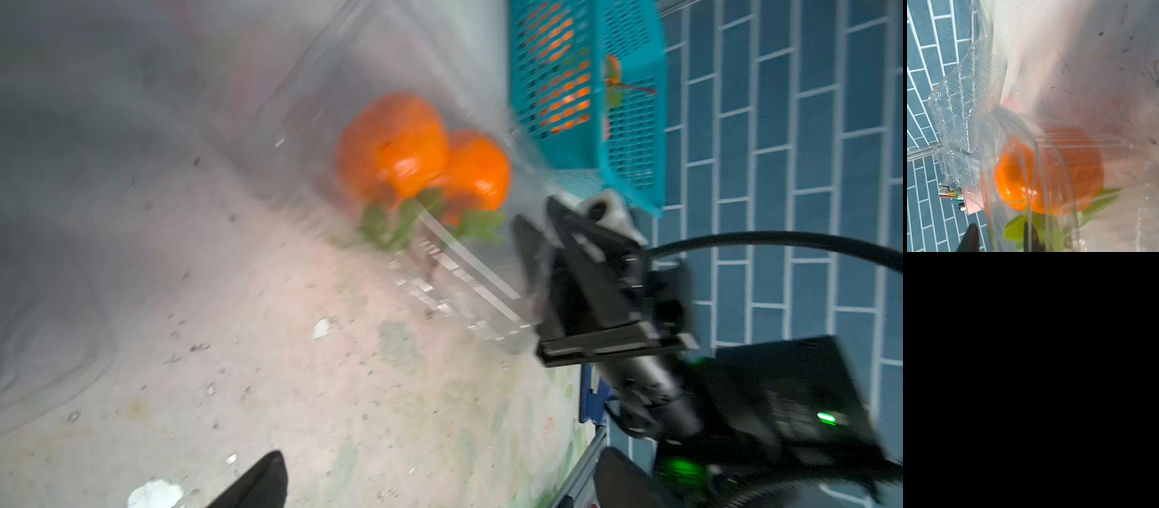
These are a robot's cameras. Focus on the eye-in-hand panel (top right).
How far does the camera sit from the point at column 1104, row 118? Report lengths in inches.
5.8
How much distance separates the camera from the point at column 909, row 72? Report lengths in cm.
43.0
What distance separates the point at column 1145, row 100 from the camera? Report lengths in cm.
11.8
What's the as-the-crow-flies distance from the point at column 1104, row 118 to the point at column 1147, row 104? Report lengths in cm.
3.2
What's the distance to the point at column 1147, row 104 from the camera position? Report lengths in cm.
11.8
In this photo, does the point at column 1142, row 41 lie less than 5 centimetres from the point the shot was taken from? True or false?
False.
